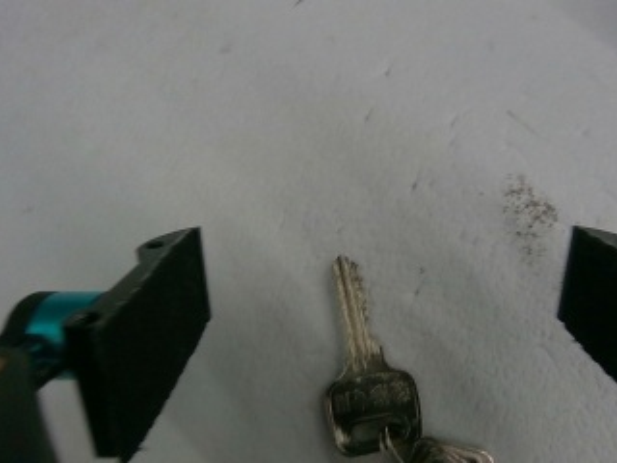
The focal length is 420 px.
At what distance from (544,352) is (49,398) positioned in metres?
0.129

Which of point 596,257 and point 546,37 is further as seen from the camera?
point 546,37

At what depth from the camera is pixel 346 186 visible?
5.17 inches

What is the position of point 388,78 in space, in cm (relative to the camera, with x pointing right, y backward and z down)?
(2.8, -14.2, -5.3)

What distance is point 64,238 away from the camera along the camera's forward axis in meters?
0.130

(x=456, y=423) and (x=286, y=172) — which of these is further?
(x=286, y=172)

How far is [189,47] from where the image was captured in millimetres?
148

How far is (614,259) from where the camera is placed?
3.04 inches

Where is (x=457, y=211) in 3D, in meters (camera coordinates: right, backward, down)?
(0.047, -0.128, -0.006)

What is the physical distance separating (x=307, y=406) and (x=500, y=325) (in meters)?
0.059

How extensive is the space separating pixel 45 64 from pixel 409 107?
0.124 metres

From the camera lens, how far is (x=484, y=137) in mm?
134

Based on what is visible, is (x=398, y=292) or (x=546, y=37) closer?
(x=398, y=292)

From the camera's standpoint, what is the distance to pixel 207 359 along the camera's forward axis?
119mm

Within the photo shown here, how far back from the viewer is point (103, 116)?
14.2 cm

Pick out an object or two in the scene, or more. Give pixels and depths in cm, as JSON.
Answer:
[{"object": "white mat", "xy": [220, 116], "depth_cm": 14.0}, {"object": "brass key", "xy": [361, 371], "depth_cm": 11.2}]

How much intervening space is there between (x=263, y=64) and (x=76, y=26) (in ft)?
0.223

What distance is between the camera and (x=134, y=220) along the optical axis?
0.131m
